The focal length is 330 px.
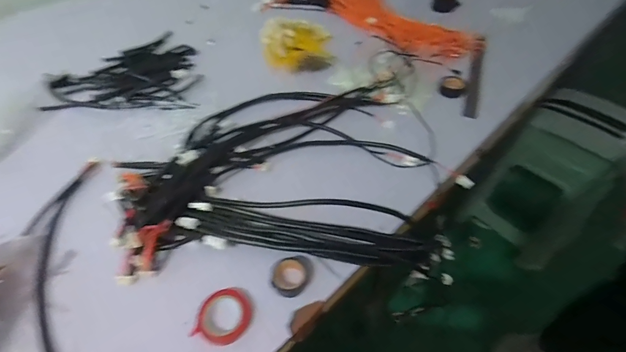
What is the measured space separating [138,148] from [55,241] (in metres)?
0.19

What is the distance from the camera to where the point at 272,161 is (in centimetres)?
53.4

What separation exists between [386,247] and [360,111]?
0.28 m

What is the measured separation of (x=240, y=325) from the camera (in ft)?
1.20

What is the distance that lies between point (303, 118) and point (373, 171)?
6.51 inches

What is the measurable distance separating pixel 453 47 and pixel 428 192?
38.2 centimetres

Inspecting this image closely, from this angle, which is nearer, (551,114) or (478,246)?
(551,114)

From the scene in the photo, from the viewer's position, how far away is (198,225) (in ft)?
1.41

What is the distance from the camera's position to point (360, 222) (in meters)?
0.44

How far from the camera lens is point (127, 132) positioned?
1.958ft

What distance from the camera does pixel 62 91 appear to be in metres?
0.69

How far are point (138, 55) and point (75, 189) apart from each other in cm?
39.4

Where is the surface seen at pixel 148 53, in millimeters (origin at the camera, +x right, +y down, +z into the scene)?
(-384, -285, 765)

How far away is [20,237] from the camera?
1.449ft

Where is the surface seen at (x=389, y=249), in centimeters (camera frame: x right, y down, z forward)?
(9.7, 9.4, 41.9)

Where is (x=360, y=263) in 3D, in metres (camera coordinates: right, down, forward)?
(0.058, 0.108, 0.408)

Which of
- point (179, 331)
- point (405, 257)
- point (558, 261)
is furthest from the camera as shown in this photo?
point (558, 261)

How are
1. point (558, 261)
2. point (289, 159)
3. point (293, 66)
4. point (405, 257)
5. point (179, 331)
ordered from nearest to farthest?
point (179, 331) → point (405, 257) → point (289, 159) → point (293, 66) → point (558, 261)

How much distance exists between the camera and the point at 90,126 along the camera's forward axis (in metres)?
0.61

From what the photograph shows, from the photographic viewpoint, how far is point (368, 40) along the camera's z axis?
2.460ft

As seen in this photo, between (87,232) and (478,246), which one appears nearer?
(87,232)

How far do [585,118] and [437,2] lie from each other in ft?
1.81

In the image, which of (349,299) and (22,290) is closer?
(22,290)
